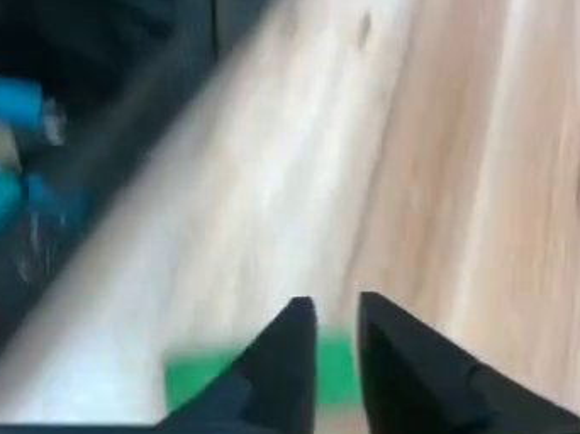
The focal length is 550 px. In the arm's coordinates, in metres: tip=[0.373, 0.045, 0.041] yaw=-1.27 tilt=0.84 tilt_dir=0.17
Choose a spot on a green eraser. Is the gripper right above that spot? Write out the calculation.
Green eraser: pixel (194, 367)
Where the gripper would land: (306, 370)
Gap right in the image ~ -0.029 m
Gap up in the image ~ 0.001 m
Image right, in the arm's axes = (cos(yaw), sin(yaw)) = (cos(-1.27), sin(-1.27)) = (0.296, -0.955)
Image up, in the arm's axes = (-sin(yaw), cos(yaw)) = (0.955, 0.296)
Move = gap right * image right + gap up * image up = -0.029 * (0.296, -0.955) + 0.001 * (0.955, 0.296) = (-0.008, 0.028) m
Target = tip + move = (0.373, 0.045) + (-0.008, 0.028) = (0.365, 0.073) m
Length of the move = sqrt((-0.008)**2 + 0.028**2) = 0.029 m
Lined up (within 0.02 m)? 0.029 >= 0.02, so no
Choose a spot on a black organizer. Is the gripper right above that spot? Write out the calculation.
Black organizer: pixel (100, 5)
Where the gripper would land: (306, 370)
Gap right in the image ~ -0.060 m
Gap up in the image ~ 0.087 m
Image right, in the arm's axes = (cos(yaw), sin(yaw)) = (cos(-1.27), sin(-1.27)) = (0.296, -0.955)
Image up, in the arm's axes = (-sin(yaw), cos(yaw)) = (0.955, 0.296)
Move = gap right * image right + gap up * image up = -0.060 * (0.296, -0.955) + 0.087 * (0.955, 0.296) = (0.065, 0.083) m
Target = tip + move = (0.373, 0.045) + (0.065, 0.083) = (0.438, 0.128) m
Length of the move = sqrt(0.065**2 + 0.083**2) = 0.105 m
Lined up (within 0.02 m)? 0.105 >= 0.02, so no
